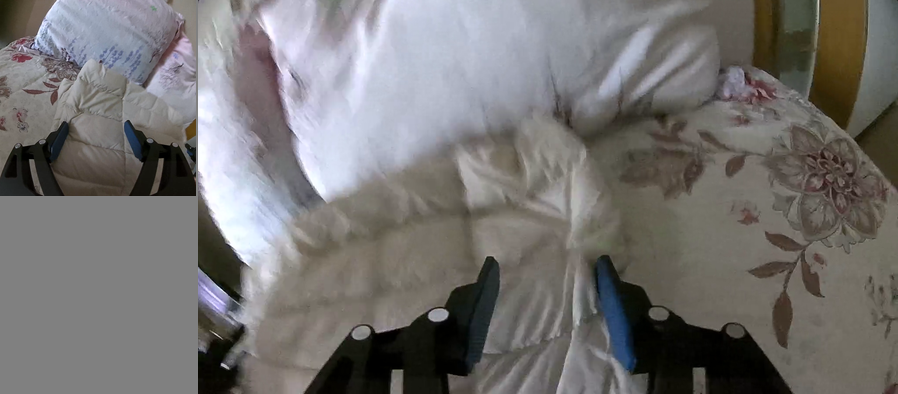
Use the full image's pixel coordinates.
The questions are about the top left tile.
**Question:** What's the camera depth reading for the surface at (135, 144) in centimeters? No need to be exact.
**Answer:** 8

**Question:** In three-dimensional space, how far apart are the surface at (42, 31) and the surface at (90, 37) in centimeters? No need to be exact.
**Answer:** 15

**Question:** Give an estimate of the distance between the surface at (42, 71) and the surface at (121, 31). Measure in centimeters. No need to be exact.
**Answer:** 22

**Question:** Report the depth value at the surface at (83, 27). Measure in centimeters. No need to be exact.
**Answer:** 18

